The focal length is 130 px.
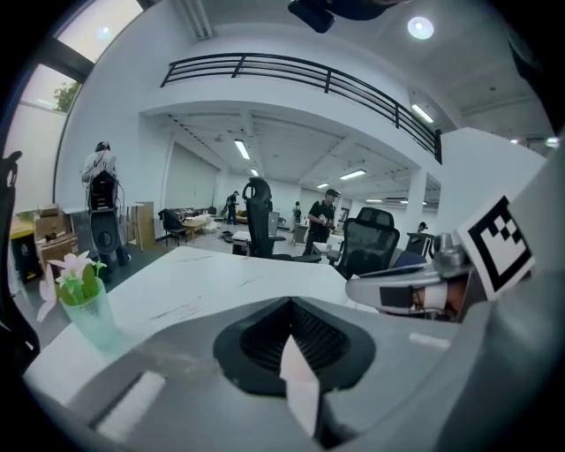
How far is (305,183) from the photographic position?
16.595 feet

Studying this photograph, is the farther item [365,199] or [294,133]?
[365,199]

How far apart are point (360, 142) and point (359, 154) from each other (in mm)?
777

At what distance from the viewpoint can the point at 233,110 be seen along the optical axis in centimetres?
178.3

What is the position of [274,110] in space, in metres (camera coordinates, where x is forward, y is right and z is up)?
(1.514, -0.141, 1.661)

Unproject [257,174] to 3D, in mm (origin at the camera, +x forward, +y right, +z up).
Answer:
(5139, -1126, 2208)

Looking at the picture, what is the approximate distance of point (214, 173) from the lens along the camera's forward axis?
4.787 metres

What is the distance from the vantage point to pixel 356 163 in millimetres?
3066

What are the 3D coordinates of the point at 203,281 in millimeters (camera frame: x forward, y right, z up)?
(361, -253, -164)

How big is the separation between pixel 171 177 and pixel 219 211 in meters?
2.556

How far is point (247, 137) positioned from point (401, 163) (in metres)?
3.605

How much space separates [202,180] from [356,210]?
575.1 centimetres

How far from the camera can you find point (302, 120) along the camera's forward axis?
1.900 m

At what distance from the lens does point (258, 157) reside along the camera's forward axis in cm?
393.3

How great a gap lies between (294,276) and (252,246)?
1.823ft

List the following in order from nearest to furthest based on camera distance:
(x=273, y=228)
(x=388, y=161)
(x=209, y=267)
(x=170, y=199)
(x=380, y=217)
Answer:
(x=209, y=267) < (x=380, y=217) < (x=388, y=161) < (x=170, y=199) < (x=273, y=228)

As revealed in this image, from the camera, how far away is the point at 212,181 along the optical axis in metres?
4.843

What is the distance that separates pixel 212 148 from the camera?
372.5 cm

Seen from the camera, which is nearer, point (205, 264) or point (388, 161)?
point (205, 264)

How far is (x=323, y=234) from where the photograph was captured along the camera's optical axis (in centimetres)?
244.8

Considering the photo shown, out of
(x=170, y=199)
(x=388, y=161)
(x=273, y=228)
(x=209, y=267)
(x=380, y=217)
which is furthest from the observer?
(x=273, y=228)

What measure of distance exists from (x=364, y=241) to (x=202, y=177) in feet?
16.731

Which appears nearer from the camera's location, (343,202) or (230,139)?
(230,139)
